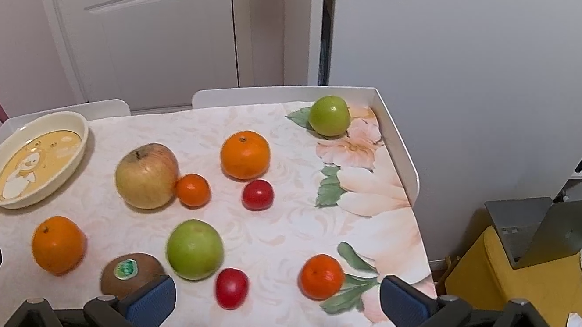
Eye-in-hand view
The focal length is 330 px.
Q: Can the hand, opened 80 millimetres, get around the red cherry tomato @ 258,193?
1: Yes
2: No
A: 1
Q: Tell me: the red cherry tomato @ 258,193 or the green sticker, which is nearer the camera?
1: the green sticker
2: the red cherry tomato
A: 1
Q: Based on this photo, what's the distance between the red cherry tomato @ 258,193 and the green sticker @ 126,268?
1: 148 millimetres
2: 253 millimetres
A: 1
